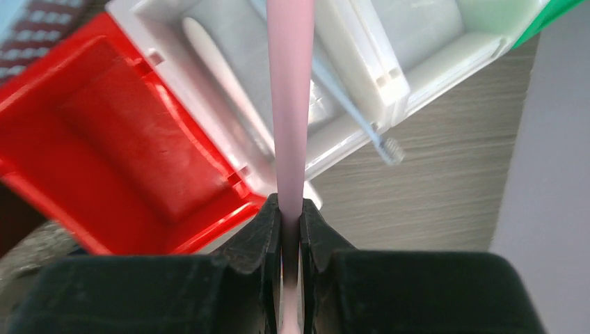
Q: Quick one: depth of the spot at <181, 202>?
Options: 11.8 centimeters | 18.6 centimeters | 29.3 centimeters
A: 29.3 centimeters
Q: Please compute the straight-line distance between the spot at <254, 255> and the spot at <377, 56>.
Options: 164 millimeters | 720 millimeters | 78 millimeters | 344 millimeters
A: 164 millimeters
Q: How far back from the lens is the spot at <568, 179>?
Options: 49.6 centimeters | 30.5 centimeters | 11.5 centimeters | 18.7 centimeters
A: 30.5 centimeters
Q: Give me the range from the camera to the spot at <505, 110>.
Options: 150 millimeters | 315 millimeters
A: 315 millimeters
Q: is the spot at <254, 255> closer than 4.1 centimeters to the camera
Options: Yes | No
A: No
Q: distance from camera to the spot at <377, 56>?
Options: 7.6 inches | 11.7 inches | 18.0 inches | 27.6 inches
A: 7.6 inches
